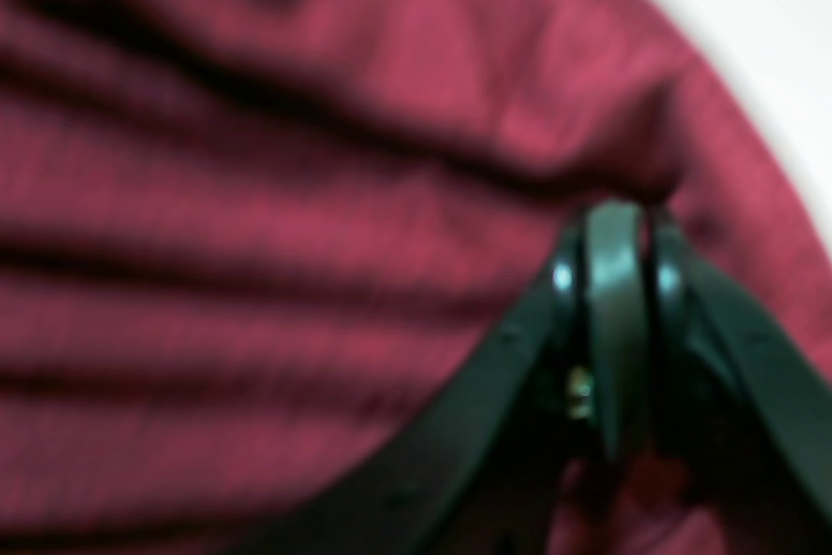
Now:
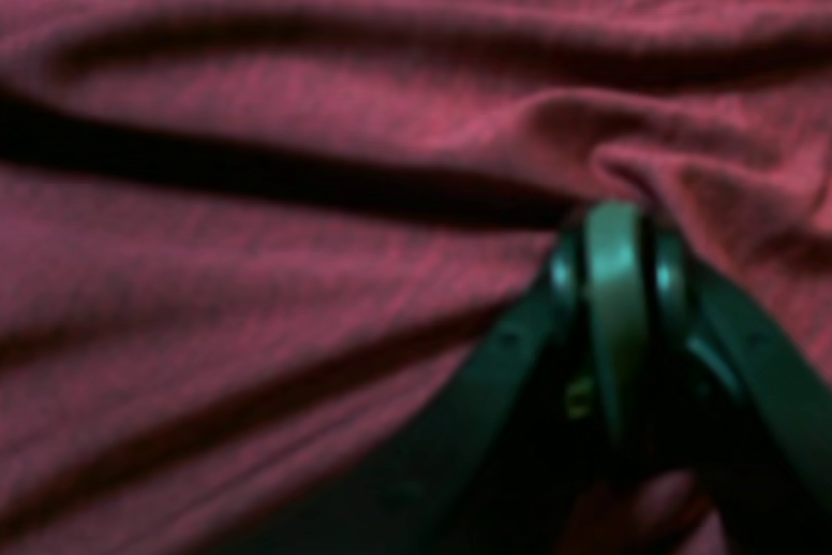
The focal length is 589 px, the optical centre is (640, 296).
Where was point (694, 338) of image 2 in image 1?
on the gripper
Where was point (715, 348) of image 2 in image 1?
on the gripper
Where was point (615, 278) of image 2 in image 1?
moved
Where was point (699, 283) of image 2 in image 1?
on the gripper
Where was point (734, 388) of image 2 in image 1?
on the gripper
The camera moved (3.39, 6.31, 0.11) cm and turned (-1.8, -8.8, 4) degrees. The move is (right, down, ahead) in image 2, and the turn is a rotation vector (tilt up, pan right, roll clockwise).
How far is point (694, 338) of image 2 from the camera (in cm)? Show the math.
In image 1: it moves with the camera, so can't triangulate
Depth ≈ 9.0 cm
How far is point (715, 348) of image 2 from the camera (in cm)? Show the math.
In image 1: it moves with the camera, so can't triangulate
Depth ≈ 8.5 cm
